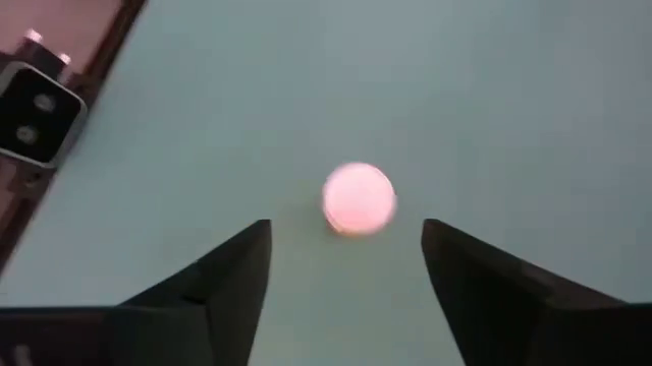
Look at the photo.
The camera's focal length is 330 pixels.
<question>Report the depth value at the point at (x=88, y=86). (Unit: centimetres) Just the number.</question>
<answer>20.0</answer>
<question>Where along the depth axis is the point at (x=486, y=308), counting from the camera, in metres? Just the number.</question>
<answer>0.074</answer>
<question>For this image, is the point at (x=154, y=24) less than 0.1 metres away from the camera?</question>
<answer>No.</answer>
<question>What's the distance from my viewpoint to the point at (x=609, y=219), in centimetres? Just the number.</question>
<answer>18.6</answer>
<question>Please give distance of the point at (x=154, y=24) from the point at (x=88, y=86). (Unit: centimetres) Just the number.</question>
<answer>5.8</answer>
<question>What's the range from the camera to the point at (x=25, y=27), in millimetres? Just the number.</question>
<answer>214</answer>
